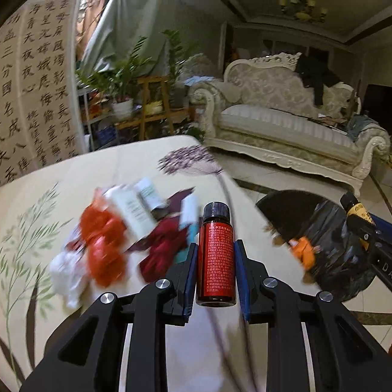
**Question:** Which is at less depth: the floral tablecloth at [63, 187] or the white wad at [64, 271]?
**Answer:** the white wad

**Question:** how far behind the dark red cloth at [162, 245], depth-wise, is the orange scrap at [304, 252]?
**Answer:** approximately 4.2 in

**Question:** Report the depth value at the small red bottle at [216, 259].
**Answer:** approximately 4.0 in

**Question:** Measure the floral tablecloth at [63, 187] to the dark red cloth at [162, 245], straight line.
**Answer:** approximately 10.4 in

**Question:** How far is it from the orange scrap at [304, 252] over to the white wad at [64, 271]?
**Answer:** approximately 13.7 in

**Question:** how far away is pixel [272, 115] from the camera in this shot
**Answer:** approximately 53.0 in

